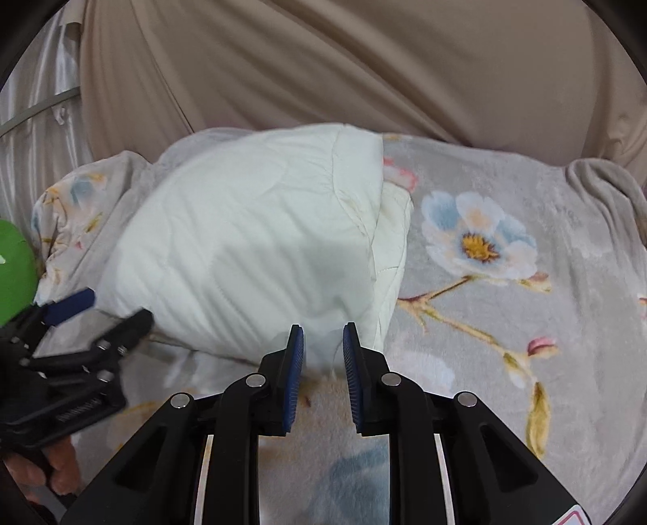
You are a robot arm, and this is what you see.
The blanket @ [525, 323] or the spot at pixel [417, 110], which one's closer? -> The nearer one is the blanket @ [525, 323].
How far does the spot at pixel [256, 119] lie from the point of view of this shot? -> It's about 44.7 cm away.
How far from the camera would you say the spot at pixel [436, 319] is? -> Somewhere near 20.0 cm.
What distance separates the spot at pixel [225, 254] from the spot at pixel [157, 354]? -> approx 13.8 cm
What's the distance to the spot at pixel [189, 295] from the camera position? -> Somewhere near 15.2 cm.
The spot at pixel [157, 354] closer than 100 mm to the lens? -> no
